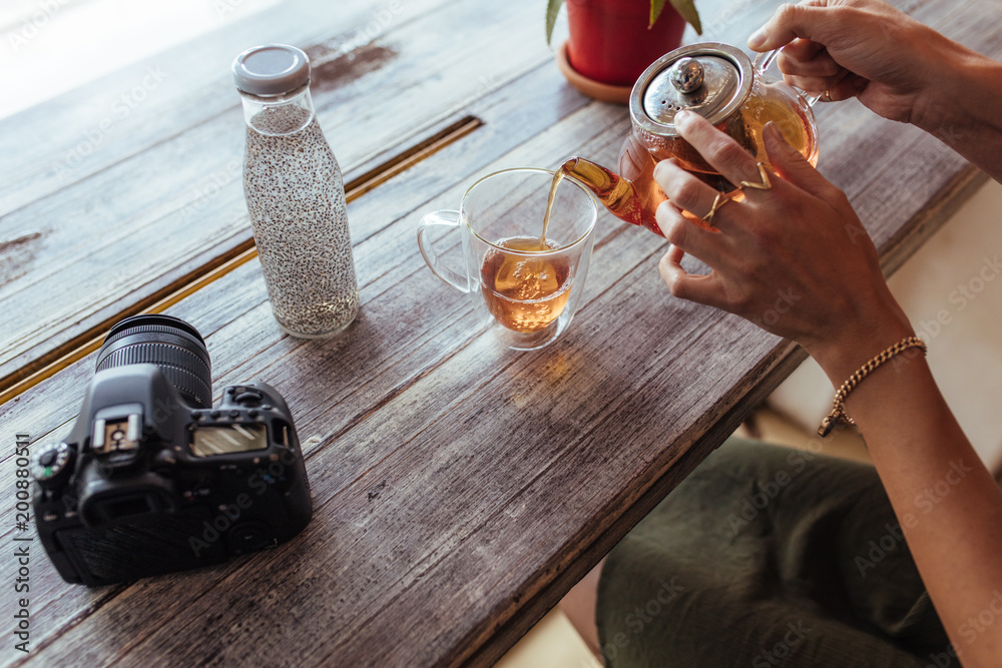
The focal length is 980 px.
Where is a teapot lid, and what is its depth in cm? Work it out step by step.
Location: (690, 86)
Opposite edges: (629, 112), (750, 62)
Apparent size = √((750 - 629)² + (112 - 62)²) = 131 px
Physical size ≈ 7.5 cm
Distance = focal length · physical size / apparent size = 980 · 7.5 / 131 = 56.1 cm
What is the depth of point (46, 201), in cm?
72.9
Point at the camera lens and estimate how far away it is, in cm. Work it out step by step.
Location: (162, 354)
Opposite edges: (111, 328), (211, 378)
Apparent size = √((211 - 111)² + (378 - 328)²) = 112 px
Physical size ≈ 6.3 cm
Distance = focal length · physical size / apparent size = 980 · 6.3 / 112 = 55.1 cm
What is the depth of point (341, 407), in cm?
60.9
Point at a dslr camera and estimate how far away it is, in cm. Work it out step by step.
Location: (167, 464)
Opposite edges: (35, 520), (288, 410)
Apparent size = √((288 - 35)² + (520 - 410)²) = 276 px
Physical size ≈ 14.0 cm
Distance = focal length · physical size / apparent size = 980 · 14.0 / 276 = 49.7 cm
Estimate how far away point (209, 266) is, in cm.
69.0
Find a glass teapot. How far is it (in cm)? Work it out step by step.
Location: (709, 98)
Opposite edges: (583, 184), (782, 80)
Apparent size = √((782 - 583)² + (184 - 80)²) = 225 px
Physical size ≈ 13.0 cm
Distance = focal length · physical size / apparent size = 980 · 13.0 / 225 = 56.6 cm
